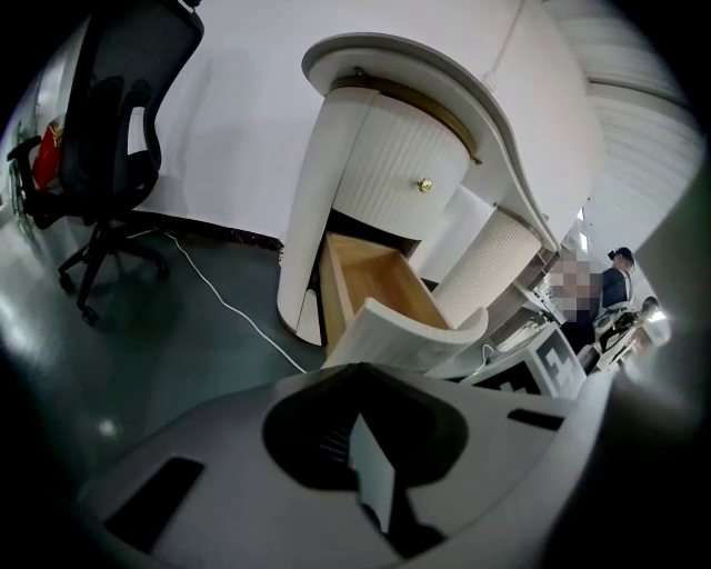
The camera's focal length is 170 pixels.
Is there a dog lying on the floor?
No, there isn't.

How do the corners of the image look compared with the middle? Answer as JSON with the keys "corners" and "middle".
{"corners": "dark", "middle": "brighter"}

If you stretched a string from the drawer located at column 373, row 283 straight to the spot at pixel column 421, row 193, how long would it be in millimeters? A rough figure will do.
264 mm

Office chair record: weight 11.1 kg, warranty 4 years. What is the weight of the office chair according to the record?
The office chair weighs 11.1 kg.

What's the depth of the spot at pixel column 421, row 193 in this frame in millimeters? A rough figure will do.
263 mm

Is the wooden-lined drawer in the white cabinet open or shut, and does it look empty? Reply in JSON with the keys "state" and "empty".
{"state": "open", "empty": true}

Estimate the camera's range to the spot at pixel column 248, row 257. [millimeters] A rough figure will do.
730 mm

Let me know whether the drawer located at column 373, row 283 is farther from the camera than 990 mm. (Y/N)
N

